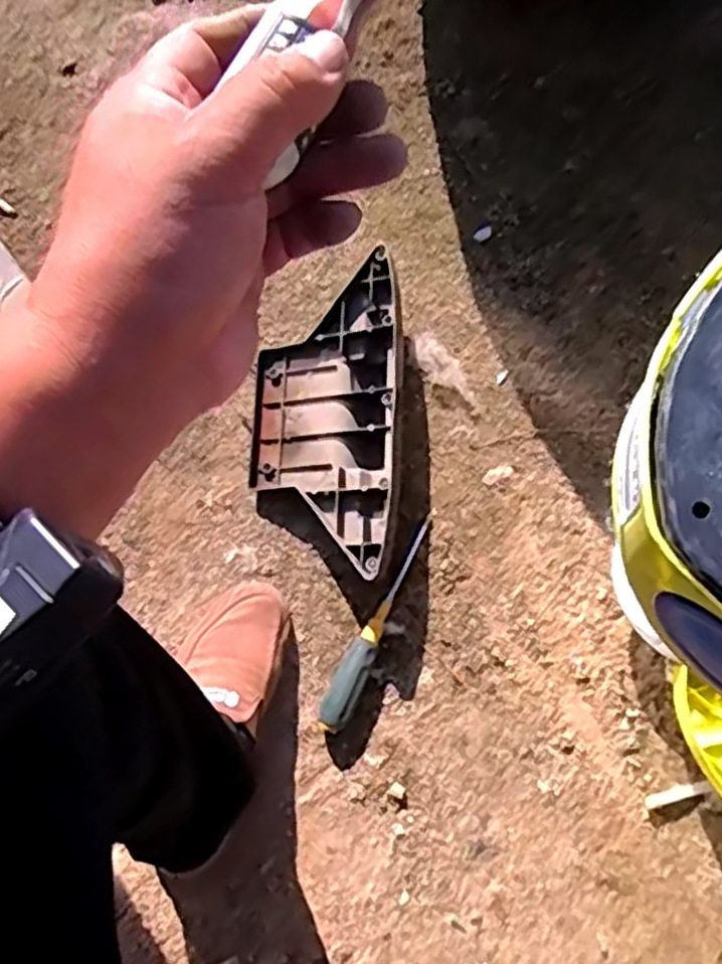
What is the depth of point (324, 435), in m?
0.763
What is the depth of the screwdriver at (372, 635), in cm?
74.9
